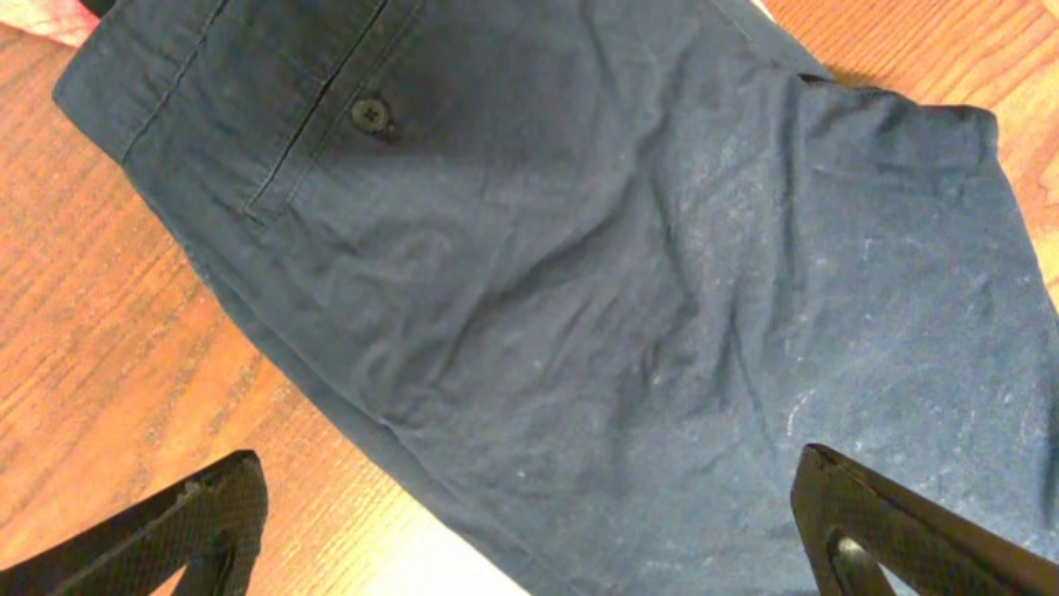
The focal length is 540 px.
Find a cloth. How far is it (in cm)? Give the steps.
Location: (616, 262)
Edge pixels: (219, 297), (1046, 297)
Span in the image = 1046 - 219 = 827 px
Physical span ≈ 39.7 cm
Distance from the camera = focal length · physical span / span in the image = 540 · 39.7 / 827 = 25.9 cm
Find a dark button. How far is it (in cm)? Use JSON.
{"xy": [369, 108], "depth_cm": 23.6}
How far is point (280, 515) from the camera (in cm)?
25.7
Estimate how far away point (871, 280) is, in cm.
25.4
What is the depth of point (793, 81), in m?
0.244
